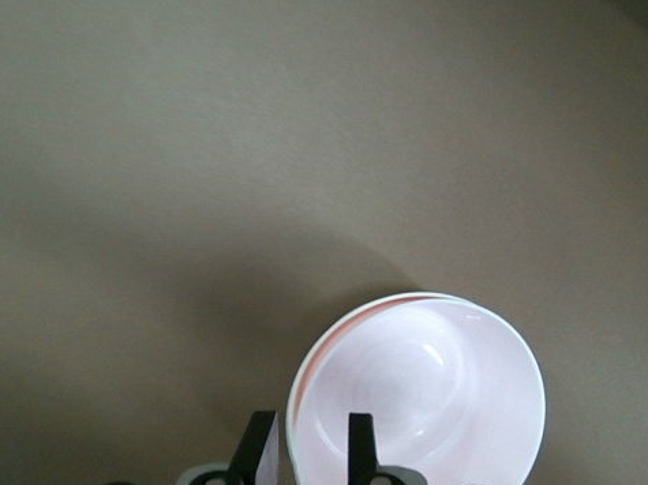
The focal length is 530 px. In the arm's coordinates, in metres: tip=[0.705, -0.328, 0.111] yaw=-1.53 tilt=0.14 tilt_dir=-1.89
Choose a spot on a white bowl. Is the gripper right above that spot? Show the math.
White bowl: at (445, 375)
Where the gripper would land: (300, 360)
Gap right in the picture ≈ 0.070 m
Gap up in the picture ≈ -0.015 m
Picture right, in the arm's axes = (cos(yaw), sin(yaw)) = (cos(-1.53), sin(-1.53)) = (0.041, -0.999)
Picture up, in the arm's axes = (-sin(yaw), cos(yaw)) = (0.999, 0.041)
Move = gap right × picture right + gap up × picture up = 0.070 × (0.041, -0.999) + (-0.015) × (0.999, 0.041) = (-0.012, -0.071) m
New position = tip + move = (0.705, -0.328) + (-0.012, -0.071) = (0.693, -0.399) m
Distance to move = √((-0.012)² + (-0.071)²) = 0.072 m
Lined up (within 0.02 m)? 0.072 ≥ 0.02, so no
